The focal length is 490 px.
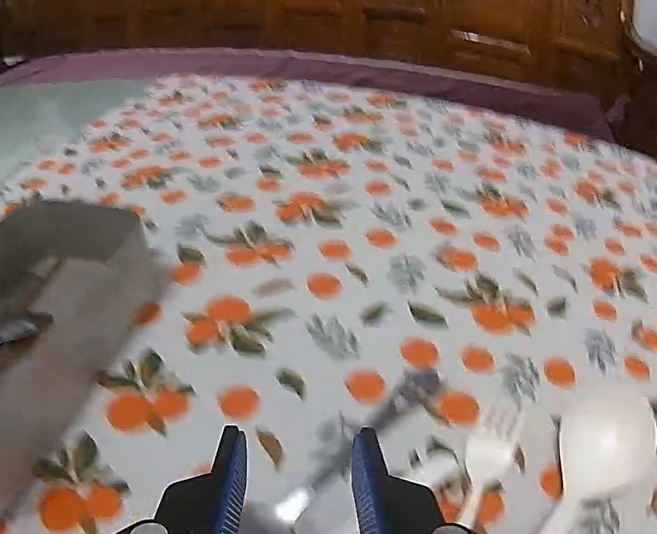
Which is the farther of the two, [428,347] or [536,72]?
[536,72]

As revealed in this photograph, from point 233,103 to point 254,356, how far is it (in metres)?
0.421

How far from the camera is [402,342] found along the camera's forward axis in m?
0.280

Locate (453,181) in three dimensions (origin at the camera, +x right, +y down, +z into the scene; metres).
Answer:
(0.115, -0.079, 0.436)

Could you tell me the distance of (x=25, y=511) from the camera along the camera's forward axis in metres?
0.183

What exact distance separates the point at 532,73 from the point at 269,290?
1.056 meters

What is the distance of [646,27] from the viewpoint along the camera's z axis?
0.958 m

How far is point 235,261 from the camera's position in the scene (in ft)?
1.099

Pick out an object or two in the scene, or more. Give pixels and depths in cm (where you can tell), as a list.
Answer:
- white spoon (604,439): 20.9 cm
- white fork (489,447): 22.3 cm
- metal spoon (342,471)

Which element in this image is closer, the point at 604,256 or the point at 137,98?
the point at 604,256

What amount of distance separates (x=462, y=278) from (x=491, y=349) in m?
0.065

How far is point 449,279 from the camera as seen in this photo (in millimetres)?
326

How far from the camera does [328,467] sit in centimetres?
21.6

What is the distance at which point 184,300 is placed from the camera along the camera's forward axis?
0.998 ft

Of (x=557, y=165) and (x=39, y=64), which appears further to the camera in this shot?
(x=39, y=64)

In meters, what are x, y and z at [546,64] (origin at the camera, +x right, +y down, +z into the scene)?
(0.536, -0.506, 1.048)

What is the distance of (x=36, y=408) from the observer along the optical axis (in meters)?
0.199

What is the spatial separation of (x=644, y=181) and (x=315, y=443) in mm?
492
